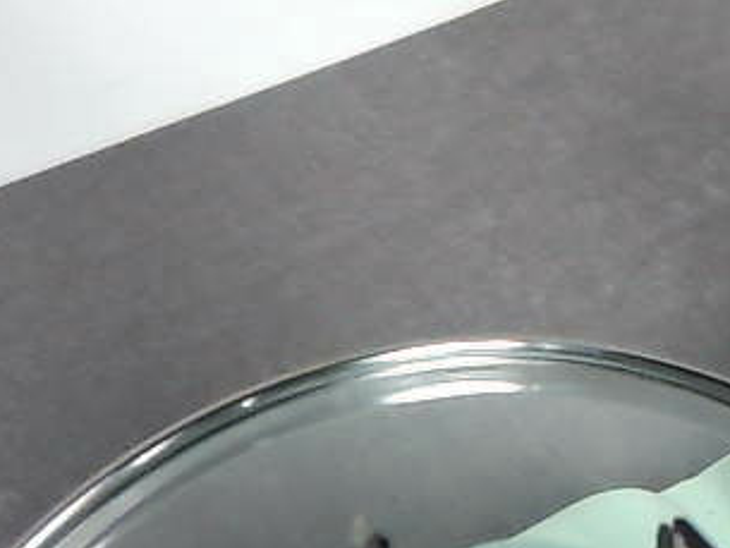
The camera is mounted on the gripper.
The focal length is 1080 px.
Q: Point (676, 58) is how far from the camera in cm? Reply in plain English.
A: Estimated at 65.8 cm.
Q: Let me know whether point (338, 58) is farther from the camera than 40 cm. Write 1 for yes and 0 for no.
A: 1
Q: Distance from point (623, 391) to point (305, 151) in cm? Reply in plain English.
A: 47.3 cm or so.
